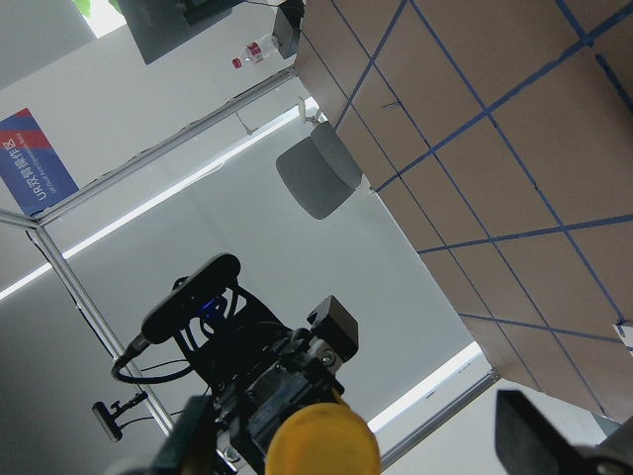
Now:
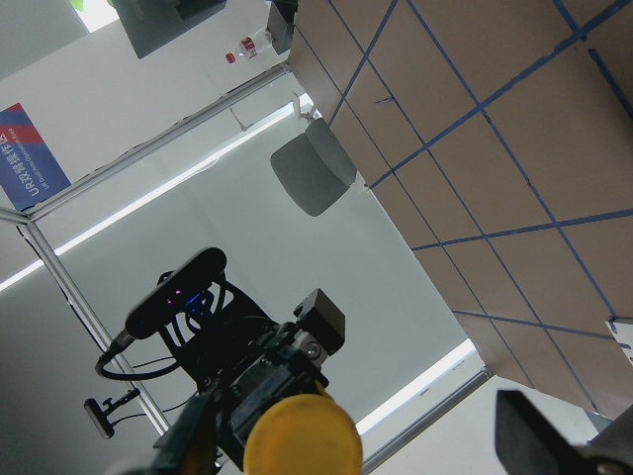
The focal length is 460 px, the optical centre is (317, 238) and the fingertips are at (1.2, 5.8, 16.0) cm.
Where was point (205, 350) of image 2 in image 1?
[219, 355]
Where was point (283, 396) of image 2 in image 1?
[302, 404]
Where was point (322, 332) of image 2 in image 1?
[337, 339]
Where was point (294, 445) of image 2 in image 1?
[315, 453]
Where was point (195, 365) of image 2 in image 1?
[210, 370]
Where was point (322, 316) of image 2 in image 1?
[337, 324]
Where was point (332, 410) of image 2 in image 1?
[350, 418]
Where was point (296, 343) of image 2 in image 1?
[311, 351]
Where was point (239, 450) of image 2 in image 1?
[259, 457]
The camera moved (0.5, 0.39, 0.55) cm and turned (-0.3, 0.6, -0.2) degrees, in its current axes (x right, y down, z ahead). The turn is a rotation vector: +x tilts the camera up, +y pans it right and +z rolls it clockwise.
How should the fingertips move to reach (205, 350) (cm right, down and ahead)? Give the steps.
Match in image 1: (219, 355)
Lens distortion: small
With the camera's turn undone = (219, 355) rotated by (0.3, -0.6, 0.2) degrees = (214, 352)
Shift in x = 214 - 205 = 9 px, too small to triangulate
Depth ≈ 31.8 cm
Right of the camera = (x - centre x) * depth / focal length = (205 - 317) * 31.8 / 460 = -7.7 cm
Down from the camera = (y - centre y) * depth / focal length = (350 - 238) * 31.8 / 460 = 7.7 cm
Offset = (right, down, depth) - fingertips = (-7.7, 7.7, 31.8) - (1.2, 5.8, 16.0) = (-8.9, 1.9, 15.8) cm
Would the fingertips close on that exact spot? no
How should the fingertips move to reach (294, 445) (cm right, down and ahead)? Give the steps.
Match in image 1: (315, 453)
Lens distortion: small
With the camera's turn undone = (315, 453) rotated by (0.3, -0.6, 0.2) degrees = (309, 450)
Shift in x = 309 - 294 = 15 px
Pixels from centre = 309 - 317 = -8 px
Depth = (focal length * move right - pixels from centre * move ahead) / shift = (460 * 0.5 - (-8) * 0.55) / 15 = (230 - (-4.4)) / 15 = 234.4 / 15 = 15.6 cm
Right of the camera = (x - centre x) * depth / focal length = (294 - 317) * 15.6 / 460 = -0.8 cm
Down from the camera = (y - centre y) * depth / focal length = (445 - 238) * 15.6 / 460 = 7.0 cm
Offset = (right, down, depth) - fingertips = (-0.8, 7.0, 15.6) - (1.2, 5.8, 16.0) = (-2.0, 1.2, -0.4) cm
Would the fingertips close on that exact spot? maybe
